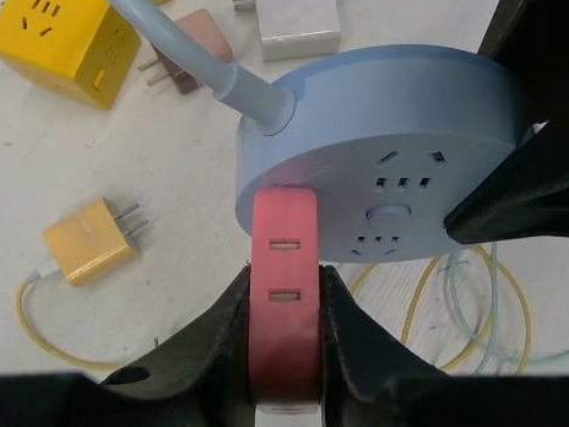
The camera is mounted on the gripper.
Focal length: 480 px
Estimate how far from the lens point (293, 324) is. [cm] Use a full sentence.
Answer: Point (293, 324) appears at a camera distance of 11cm.
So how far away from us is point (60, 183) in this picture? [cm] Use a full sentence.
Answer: In this image, the depth of point (60, 183) is roughly 34cm.
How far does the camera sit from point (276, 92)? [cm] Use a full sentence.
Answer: Point (276, 92) lies at roughly 12cm from the camera.
